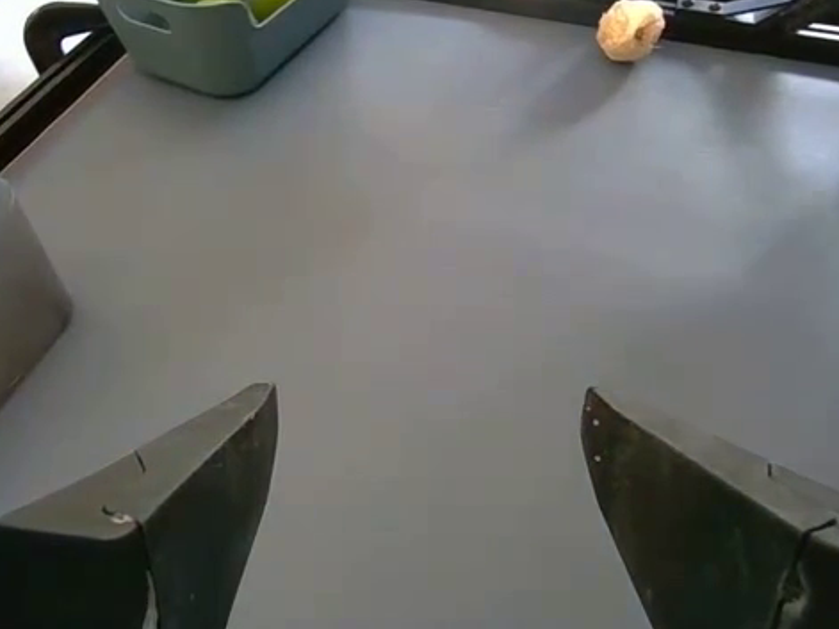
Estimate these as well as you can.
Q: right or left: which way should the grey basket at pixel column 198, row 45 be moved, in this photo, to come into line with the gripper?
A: right
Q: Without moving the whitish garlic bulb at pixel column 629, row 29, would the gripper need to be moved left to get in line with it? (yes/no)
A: no
